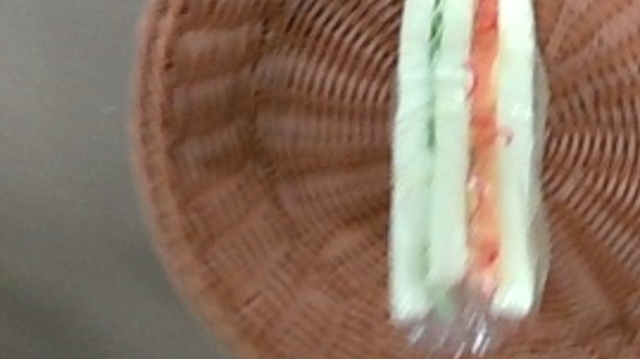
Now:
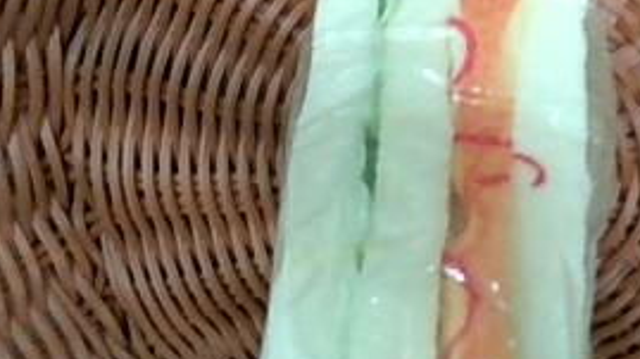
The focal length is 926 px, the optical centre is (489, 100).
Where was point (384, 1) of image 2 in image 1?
[432, 55]
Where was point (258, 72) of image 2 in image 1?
[362, 82]
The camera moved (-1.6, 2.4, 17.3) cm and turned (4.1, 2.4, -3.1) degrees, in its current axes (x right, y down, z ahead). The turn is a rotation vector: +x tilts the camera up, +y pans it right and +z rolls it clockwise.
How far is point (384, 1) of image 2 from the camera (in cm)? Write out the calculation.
Match in image 1: (432, 55)
Lens distortion: small
Without the rotation = (432, 55) rotated by (-4.1, -2.4, 3.1) degrees = (394, 117)
Shift in y = 117 - 1 = 116 px
Pixels from centre = 117 - 100 = 17 px
Depth = (focal length * move down - pixels from centre * move ahead) / shift = (926 * 2.4 - 17 * 17.3) / 116 = (2222.4 - 294.1) / 116 = 1928.3 / 116 = 16.6 cm
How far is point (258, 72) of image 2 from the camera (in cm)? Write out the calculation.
Match in image 1: (362, 82)
Lens distortion: small
Without the rotation = (362, 82) rotated by (-4.1, -2.4, 3.1) degrees = (321, 140)
Shift in y = 140 - 72 = 68 px
Pixels from centre = 140 - 100 = 40 px
Depth = (focal length * move down - pixels from centre * move ahead) / shift = (926 * 2.4 - 40 * 17.3) / 68 = (2222.4 - 692) / 68 = 1530.4 / 68 = 22.5 cm
